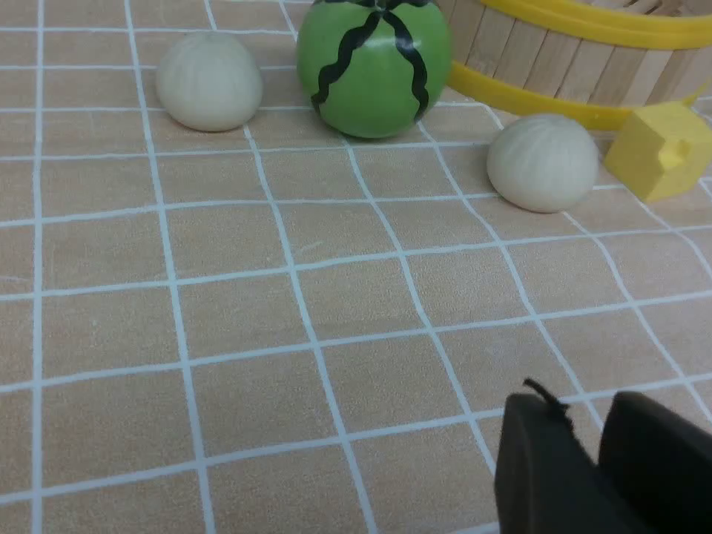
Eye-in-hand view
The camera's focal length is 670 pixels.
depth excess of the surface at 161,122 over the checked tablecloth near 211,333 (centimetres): 8.3
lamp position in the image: No lamp in this image
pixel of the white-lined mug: Not visible
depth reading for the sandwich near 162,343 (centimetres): Not found
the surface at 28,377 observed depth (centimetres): 22.0
